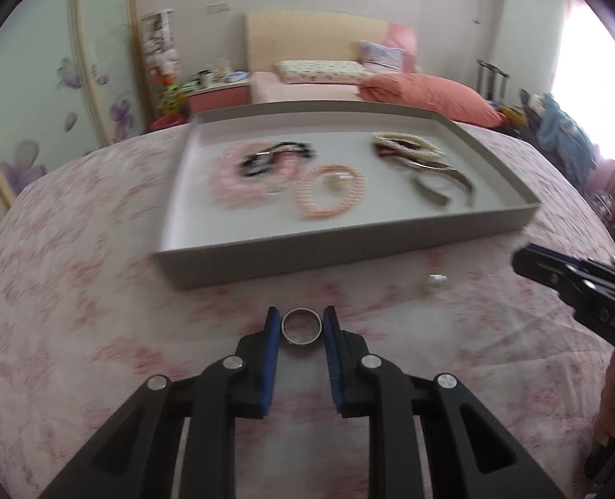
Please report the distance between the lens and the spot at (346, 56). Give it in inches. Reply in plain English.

Roughly 63.7 inches from the viewpoint.

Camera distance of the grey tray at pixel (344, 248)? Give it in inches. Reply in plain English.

It's roughly 5.3 inches from the lens.

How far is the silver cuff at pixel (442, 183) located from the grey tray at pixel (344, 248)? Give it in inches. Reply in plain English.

Roughly 6.0 inches.

